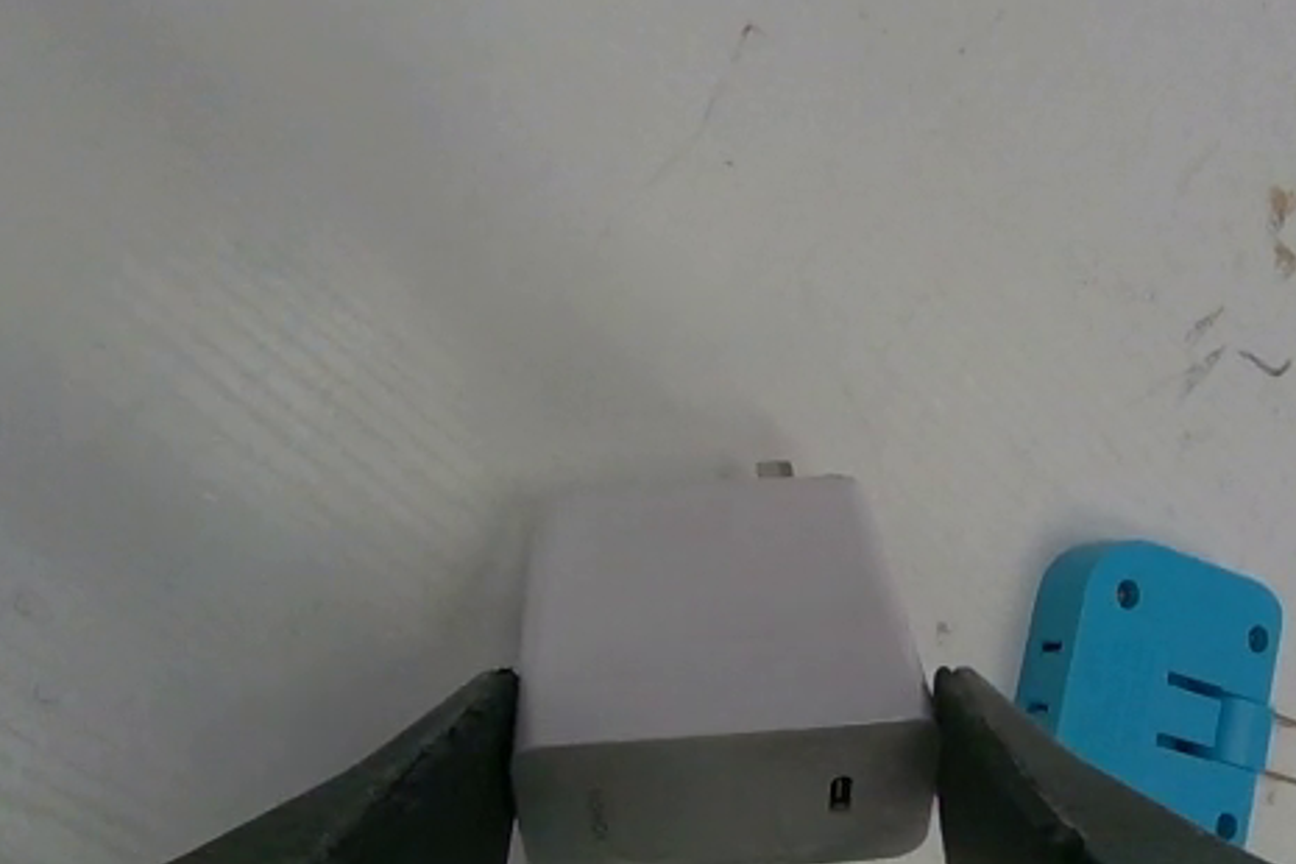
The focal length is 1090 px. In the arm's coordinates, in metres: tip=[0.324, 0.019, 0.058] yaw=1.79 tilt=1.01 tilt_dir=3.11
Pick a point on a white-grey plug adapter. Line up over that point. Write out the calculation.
White-grey plug adapter: at (723, 717)
Where the gripper would land: (732, 695)
Offset right in the image ≈ -0.006 m
Offset up in the image ≈ -0.002 m
Image right, in the arm's axes = (cos(yaw), sin(yaw)) = (cos(1.79), sin(1.79)) = (-0.217, 0.976)
Image up, in the arm's axes = (-sin(yaw), cos(yaw)) = (-0.976, -0.217)
Move = offset right * image right + offset up * image up = -0.006 * (-0.217, 0.976) + (-0.002) * (-0.976, -0.217) = (0.003, -0.005) m
Target = tip + move = (0.324, 0.019) + (0.003, -0.005) = (0.327, 0.014) m
Length of the move = sqrt(0.003^2 + (-0.005)^2) = 0.006 m
Lined up before moving (within 0.02 m)? 0.006 < 0.02, so yes
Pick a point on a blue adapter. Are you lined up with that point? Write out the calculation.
Blue adapter: at (1149, 667)
Where the gripper would land: (732, 695)
Offset right in the image ≈ 0.099 m
Offset up in the image ≈ 0.003 m
Image right, in the arm's axes = (cos(yaw), sin(yaw)) = (cos(1.79), sin(1.79)) = (-0.217, 0.976)
Image up, in the arm's axes = (-sin(yaw), cos(yaw)) = (-0.976, -0.217)
Move = offset right * image right + offset up * image up = 0.099 * (-0.217, 0.976) + 0.003 * (-0.976, -0.217) = (-0.024, 0.096) m
Target = tip + move = (0.324, 0.019) + (-0.024, 0.096) = (0.300, 0.115) m
Length of the move = sqrt((-0.024)^2 + 0.096^2) = 0.099 m
Lined up (within 0.02 m)? 0.099 >= 0.02, so no
